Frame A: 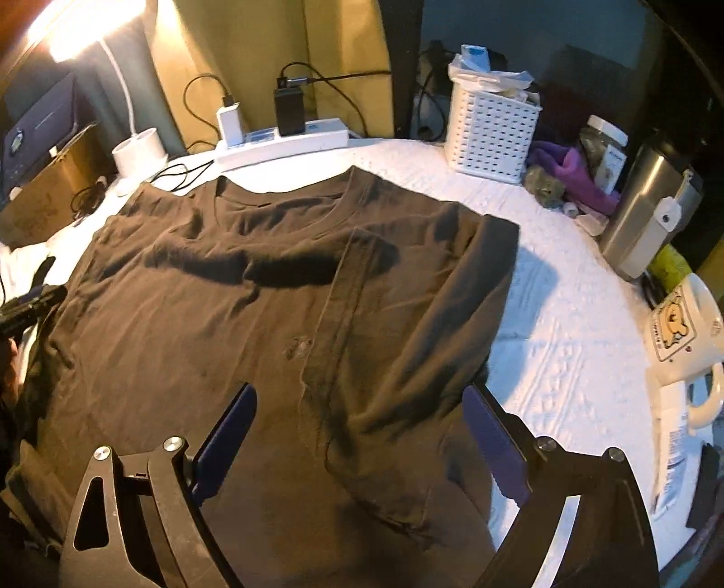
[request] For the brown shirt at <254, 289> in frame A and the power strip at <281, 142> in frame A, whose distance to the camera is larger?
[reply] the power strip
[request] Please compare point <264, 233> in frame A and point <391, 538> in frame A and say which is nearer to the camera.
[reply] point <391, 538> in frame A
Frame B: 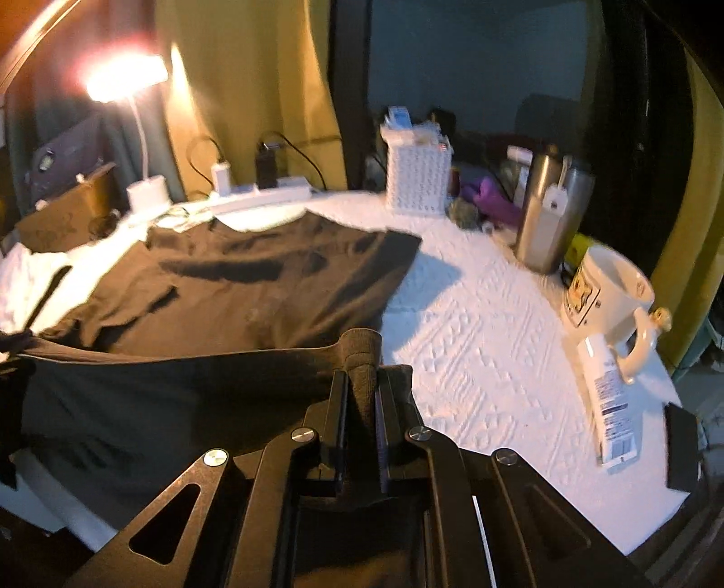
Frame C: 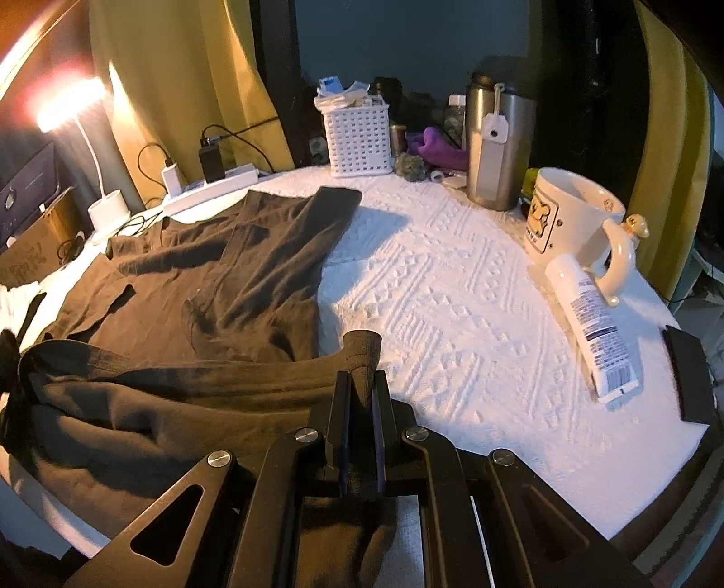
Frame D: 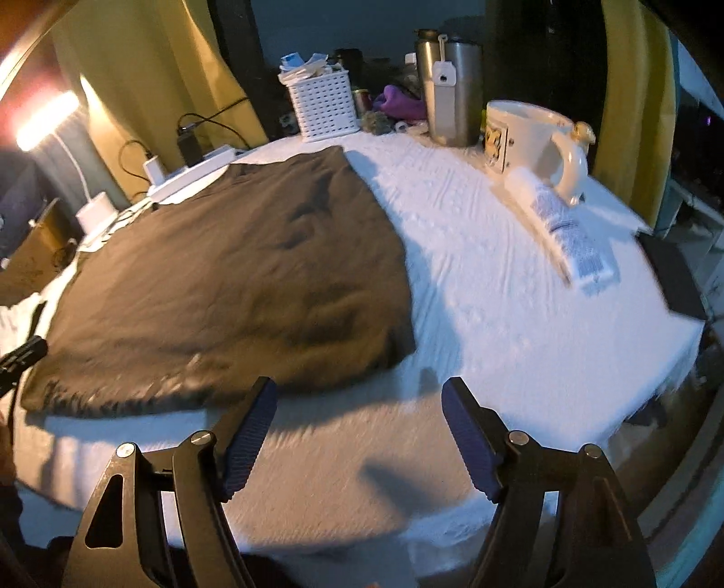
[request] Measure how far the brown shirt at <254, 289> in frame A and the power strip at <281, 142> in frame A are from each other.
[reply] 23.3cm
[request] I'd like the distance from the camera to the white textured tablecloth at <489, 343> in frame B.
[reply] 22.7cm
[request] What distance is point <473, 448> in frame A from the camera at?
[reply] 13.1cm
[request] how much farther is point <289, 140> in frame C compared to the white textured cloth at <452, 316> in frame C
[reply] 22.9cm
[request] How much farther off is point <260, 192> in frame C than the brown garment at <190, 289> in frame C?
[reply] 10.6cm
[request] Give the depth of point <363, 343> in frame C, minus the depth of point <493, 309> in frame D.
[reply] -2.4cm
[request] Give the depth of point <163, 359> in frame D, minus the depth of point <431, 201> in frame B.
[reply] -23.5cm
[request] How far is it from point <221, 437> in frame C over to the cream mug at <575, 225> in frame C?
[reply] 29.3cm
